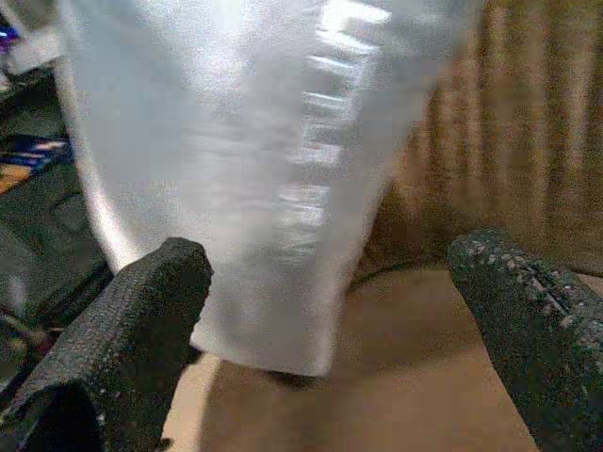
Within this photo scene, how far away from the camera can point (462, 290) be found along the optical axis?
0.332 feet

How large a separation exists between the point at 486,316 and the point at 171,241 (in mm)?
84

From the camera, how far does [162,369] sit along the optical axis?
0.074 meters

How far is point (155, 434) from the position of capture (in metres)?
0.072

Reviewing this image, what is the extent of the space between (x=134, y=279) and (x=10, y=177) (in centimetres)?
132.0

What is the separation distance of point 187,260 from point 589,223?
1.493 ft

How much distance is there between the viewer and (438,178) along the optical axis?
0.465 metres

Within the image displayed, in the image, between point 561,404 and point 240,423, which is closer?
point 561,404

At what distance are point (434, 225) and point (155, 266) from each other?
47.1 cm

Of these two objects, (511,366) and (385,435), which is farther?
(385,435)

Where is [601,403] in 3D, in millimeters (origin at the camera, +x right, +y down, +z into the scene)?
(46, 28, 58)

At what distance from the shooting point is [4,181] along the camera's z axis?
108.6 cm

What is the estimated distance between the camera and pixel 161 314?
0.076 m

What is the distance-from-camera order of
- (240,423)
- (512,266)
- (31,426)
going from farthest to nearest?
(240,423) > (512,266) > (31,426)

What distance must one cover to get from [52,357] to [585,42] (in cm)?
46.2

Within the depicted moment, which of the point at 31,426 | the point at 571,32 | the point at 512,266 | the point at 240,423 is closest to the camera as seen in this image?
the point at 31,426

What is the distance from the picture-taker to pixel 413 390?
0.386 m

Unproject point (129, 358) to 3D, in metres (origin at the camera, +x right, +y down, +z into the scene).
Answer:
(-0.029, 0.023, 0.064)

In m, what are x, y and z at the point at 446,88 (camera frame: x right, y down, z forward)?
(0.162, -0.147, 0.424)

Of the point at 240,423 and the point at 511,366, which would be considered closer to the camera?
the point at 511,366

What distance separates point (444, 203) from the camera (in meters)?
0.479

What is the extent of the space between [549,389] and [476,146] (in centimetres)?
40.7

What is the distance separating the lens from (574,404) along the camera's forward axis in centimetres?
6.3
